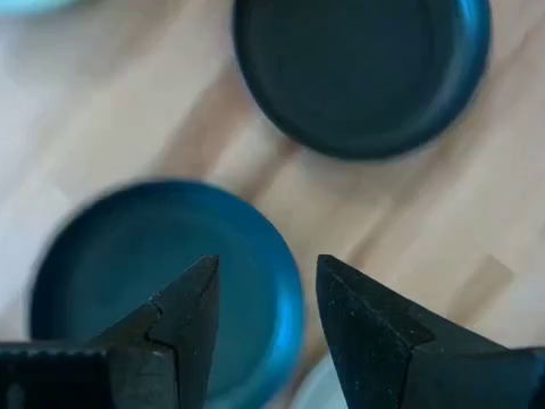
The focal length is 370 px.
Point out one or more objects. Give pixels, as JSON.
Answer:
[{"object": "teal plate", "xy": [162, 283]}]

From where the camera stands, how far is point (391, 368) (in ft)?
0.222

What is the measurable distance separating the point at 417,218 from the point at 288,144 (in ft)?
0.409

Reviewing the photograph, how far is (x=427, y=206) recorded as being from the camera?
319 millimetres

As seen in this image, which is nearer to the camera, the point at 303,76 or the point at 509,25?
the point at 303,76

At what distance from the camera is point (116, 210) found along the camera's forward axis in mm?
255

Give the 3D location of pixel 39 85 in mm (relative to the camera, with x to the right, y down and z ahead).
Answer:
(-178, -91, 265)

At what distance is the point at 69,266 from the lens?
25.3cm

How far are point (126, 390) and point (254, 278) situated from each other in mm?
252

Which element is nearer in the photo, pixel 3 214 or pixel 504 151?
pixel 3 214

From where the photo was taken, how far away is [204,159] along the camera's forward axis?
288 millimetres

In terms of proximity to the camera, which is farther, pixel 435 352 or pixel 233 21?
pixel 233 21

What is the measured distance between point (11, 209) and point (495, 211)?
39.5 cm

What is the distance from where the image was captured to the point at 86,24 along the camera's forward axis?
0.270 m

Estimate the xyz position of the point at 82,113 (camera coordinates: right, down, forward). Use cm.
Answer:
(-14.7, -7.1, 27.1)

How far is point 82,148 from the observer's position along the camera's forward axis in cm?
27.2

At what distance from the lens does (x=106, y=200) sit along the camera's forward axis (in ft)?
0.810

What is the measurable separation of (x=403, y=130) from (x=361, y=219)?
0.078 m
